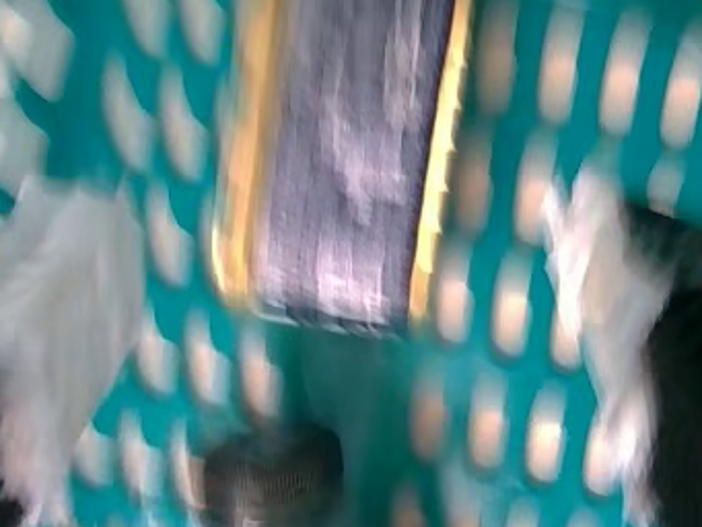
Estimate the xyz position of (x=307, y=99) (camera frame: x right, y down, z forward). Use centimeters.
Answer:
(-1.0, -3.8, 18.5)

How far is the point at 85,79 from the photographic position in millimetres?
224

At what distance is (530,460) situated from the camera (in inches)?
9.12

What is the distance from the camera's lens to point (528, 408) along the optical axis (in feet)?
0.748

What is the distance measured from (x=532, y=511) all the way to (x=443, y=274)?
75 mm

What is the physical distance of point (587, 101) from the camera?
20.2 cm

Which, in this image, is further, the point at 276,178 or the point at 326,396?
the point at 326,396

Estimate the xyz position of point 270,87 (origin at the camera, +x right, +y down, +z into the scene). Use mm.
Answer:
(-18, -41, 186)

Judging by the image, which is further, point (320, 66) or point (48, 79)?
point (48, 79)

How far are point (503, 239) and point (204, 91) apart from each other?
0.297 feet

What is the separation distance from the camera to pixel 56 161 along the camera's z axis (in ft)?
0.752

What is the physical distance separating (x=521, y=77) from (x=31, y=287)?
141 mm

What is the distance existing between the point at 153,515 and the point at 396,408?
8.6 centimetres

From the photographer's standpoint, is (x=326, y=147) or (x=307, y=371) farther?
(x=307, y=371)

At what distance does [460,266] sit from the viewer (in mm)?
220

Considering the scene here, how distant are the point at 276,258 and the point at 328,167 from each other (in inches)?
1.02

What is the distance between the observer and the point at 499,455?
23.3cm

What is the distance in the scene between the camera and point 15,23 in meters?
0.212

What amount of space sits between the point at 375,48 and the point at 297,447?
0.102 meters

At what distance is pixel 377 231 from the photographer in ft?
0.621

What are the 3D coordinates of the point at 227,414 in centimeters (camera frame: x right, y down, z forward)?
(-3.6, 4.4, 24.5)
